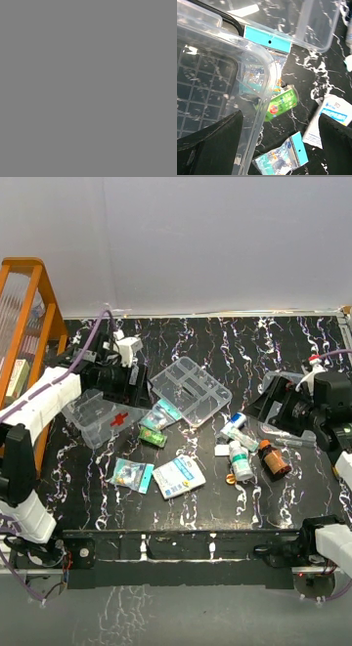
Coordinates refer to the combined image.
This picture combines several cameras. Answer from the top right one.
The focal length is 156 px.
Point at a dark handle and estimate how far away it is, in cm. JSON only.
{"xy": [231, 20], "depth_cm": 21.2}
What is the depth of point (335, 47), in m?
0.30
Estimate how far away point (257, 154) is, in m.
0.28
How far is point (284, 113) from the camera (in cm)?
28.5
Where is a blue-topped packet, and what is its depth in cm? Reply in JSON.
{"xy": [281, 159], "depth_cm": 28.8}
